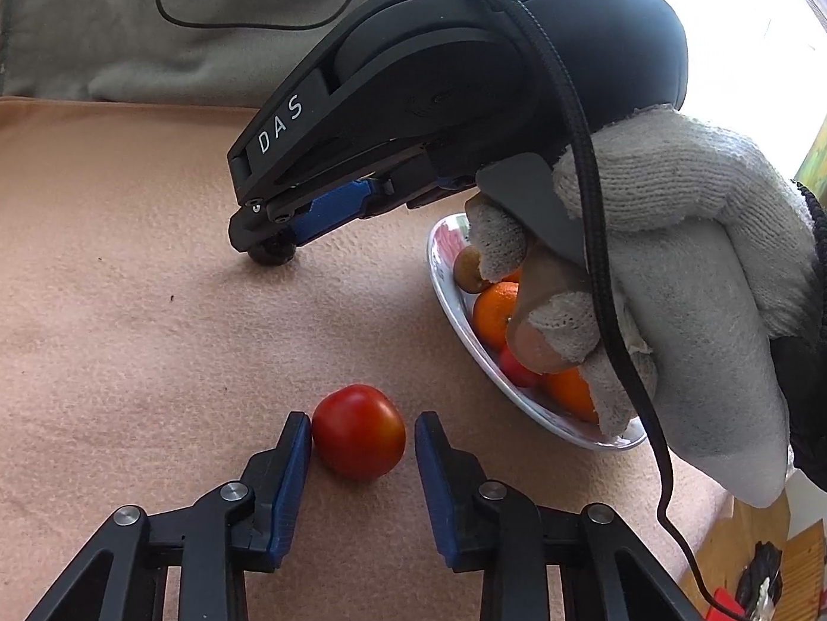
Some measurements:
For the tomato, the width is 3 cm.
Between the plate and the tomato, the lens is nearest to the tomato.
